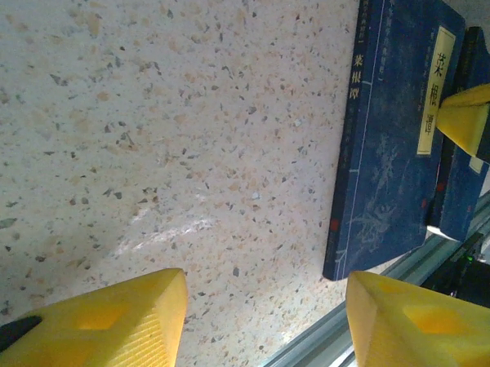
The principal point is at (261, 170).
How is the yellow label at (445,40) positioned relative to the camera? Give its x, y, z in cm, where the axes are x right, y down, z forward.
(13.6, -9.6, 23.2)
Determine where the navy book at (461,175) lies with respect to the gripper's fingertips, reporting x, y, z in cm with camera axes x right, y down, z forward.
(19.9, -2.9, 22.1)
